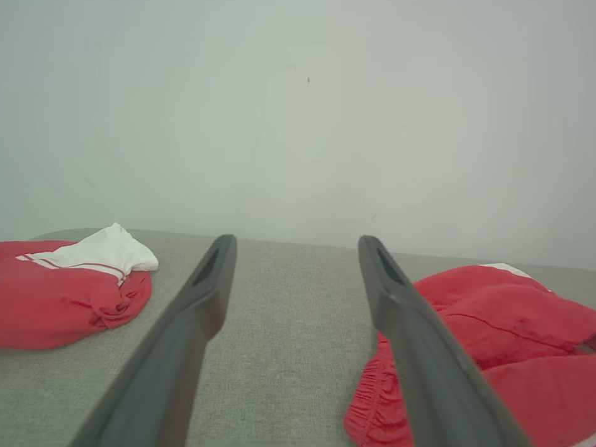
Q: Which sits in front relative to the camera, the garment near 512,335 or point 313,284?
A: garment near 512,335
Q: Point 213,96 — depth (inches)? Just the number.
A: 21.6
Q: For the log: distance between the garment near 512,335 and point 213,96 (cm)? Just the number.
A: 55.1
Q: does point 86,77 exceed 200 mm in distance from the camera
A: Yes
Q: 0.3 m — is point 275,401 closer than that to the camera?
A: Yes
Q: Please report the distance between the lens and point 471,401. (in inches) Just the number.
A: 2.1
